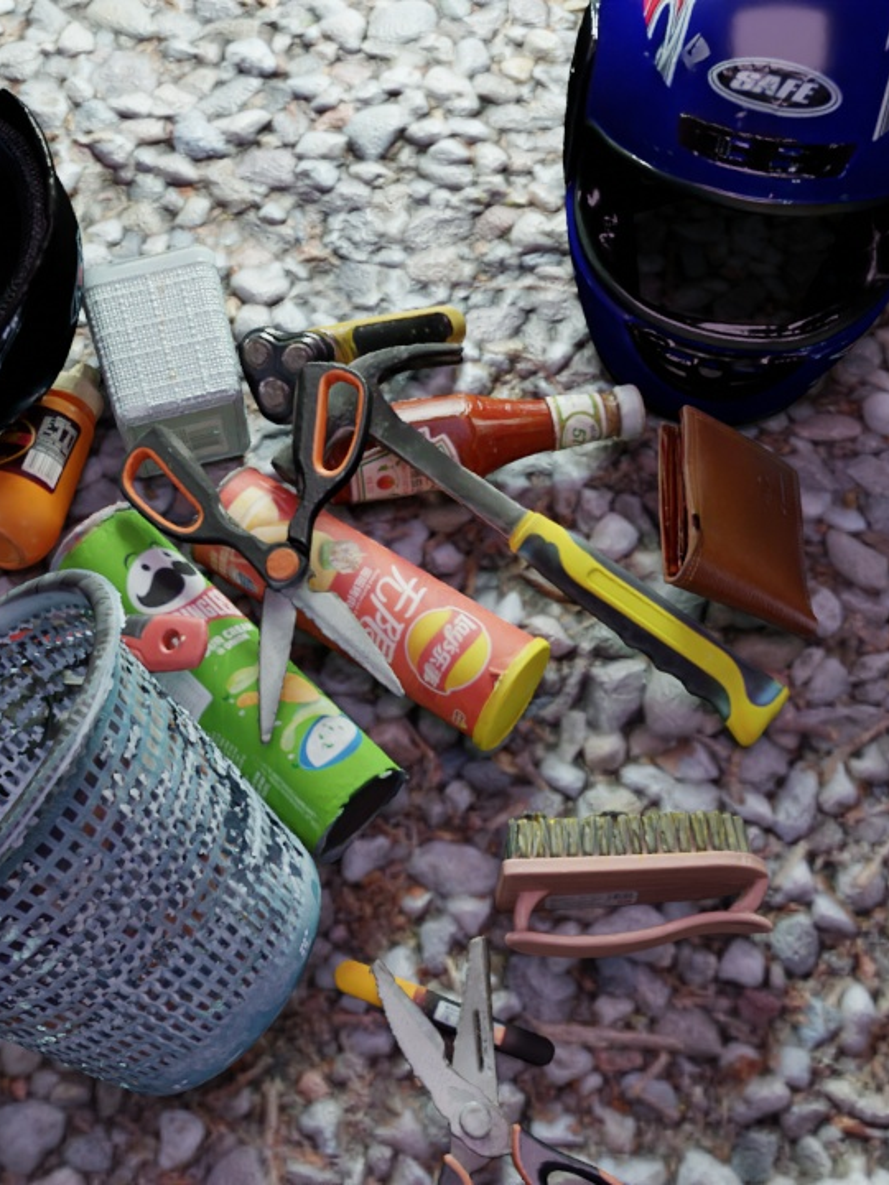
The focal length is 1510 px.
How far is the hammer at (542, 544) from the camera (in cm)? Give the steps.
Edges: (375, 351), (751, 744)
True size across the line of sight ≈ 31.8 cm
Size in the image = √((751 - 375)² + (744 - 351)²) = 544 px
Distance = focal length × true size / size in the image = 1510 × 31.8 / 544 = 88.3 cm
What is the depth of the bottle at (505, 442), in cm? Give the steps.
Edges: (338, 498), (645, 421)
True size across the line of sight ≈ 19.7 cm
Size in the image = √((645 - 338)² + (498 - 421)²) = 317 px
Distance = focal length × true size / size in the image = 1510 × 19.7 / 317 = 93.8 cm
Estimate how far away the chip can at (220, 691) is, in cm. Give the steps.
Edges: (74, 527), (369, 822)
True size across the line of sight ≈ 24.0 cm
Size in the image = √((369 - 74)² + (822 - 527)²) = 417 px
Distance = focal length × true size / size in the image = 1510 × 24.0 / 417 = 86.9 cm
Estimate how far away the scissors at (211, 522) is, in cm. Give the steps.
Edges: (155, 424), (272, 737)
True size across the line of sight ≈ 18.7 cm
Size in the image = √((272 - 155)² + (737 - 424)²) = 334 px
Distance = focal length × true size / size in the image = 1510 × 18.7 / 334 = 84.5 cm
